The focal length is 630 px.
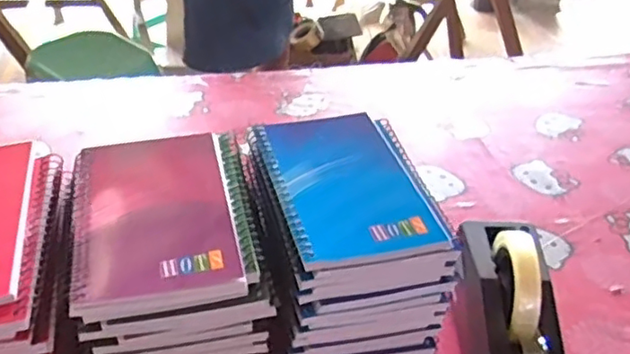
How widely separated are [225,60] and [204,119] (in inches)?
32.01

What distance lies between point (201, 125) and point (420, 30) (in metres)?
1.64

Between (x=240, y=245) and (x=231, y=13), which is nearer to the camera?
(x=240, y=245)

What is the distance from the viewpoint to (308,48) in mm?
2315

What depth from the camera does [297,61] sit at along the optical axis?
231.7 centimetres

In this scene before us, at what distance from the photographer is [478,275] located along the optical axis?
58.3 centimetres

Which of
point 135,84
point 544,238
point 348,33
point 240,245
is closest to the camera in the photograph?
point 240,245

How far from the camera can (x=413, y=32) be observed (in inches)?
99.74

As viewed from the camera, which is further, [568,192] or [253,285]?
[568,192]

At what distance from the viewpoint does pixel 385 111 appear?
98.4 centimetres

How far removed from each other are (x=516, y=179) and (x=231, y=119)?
0.43 metres

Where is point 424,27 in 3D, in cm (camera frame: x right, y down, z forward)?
(41.8, -57.3, 240.5)

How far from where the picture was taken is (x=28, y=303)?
0.29 m

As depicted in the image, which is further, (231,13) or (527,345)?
(231,13)

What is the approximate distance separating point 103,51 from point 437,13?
1.17 m

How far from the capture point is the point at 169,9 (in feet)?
7.91

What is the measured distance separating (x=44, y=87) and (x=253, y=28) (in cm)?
76.3

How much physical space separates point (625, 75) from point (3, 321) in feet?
3.69

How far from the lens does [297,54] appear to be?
2324mm

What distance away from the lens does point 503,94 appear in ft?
3.31

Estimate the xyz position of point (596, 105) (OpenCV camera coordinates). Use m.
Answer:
(0.461, -0.117, 1.028)

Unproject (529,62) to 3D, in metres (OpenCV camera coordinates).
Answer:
(0.384, -0.205, 1.125)

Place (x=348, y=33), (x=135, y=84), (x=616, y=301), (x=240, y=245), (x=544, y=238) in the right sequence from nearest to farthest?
1. (x=240, y=245)
2. (x=616, y=301)
3. (x=544, y=238)
4. (x=135, y=84)
5. (x=348, y=33)
